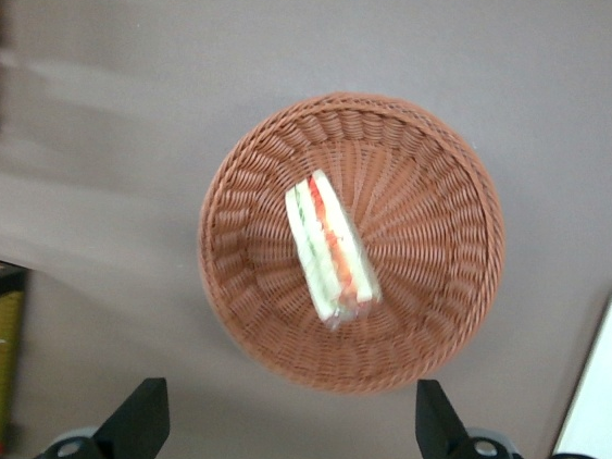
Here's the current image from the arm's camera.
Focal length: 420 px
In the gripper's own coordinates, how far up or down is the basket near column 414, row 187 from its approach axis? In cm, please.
7.1 up

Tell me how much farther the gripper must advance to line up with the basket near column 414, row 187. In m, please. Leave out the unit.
0.279

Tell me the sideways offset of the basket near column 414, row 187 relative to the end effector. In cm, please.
10.3 to the right

